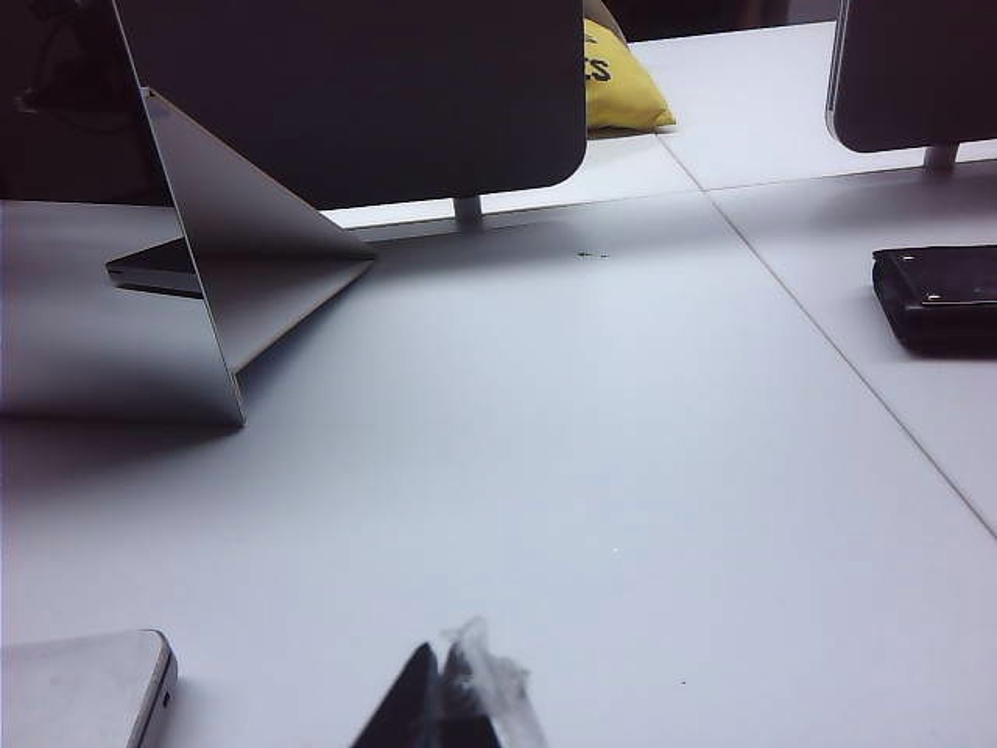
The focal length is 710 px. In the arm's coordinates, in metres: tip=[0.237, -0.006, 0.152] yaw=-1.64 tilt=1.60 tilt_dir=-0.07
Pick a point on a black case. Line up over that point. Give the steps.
Black case: at (937, 292)
Spot straight below the gripper: below the picture
Offset right in the picture ≈ 0.227 m
Offset up in the picture ≈ 0.297 m
Picture right, in the arm's axes = (cos(yaw), sin(yaw)) = (cos(-1.64), sin(-1.64)) = (-0.069, -0.998)
Picture up, in the arm's axes = (-sin(yaw), cos(yaw)) = (0.998, -0.069)
Move = offset right × picture right + offset up × picture up = 0.227 × (-0.069, -0.998) + 0.297 × (0.998, -0.069) = (0.281, -0.247) m
New position = tip + move = (0.237, -0.006) + (0.281, -0.247) = (0.518, -0.253) m
Distance to move = √(0.281² + (-0.247)²) = 0.374 m
Lined up before the move (within 0.02 m)? 0.374 ≥ 0.02, so no
